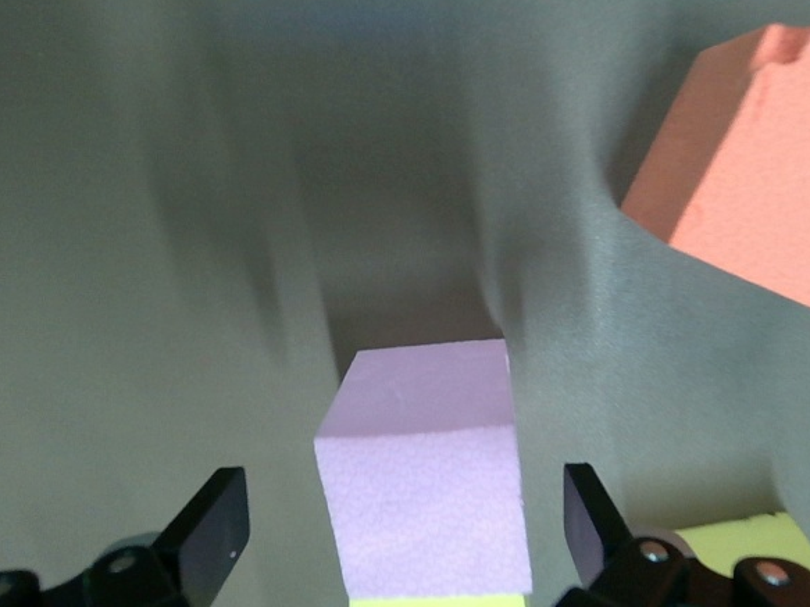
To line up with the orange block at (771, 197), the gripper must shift right.
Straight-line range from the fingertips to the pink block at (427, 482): 15 millimetres.
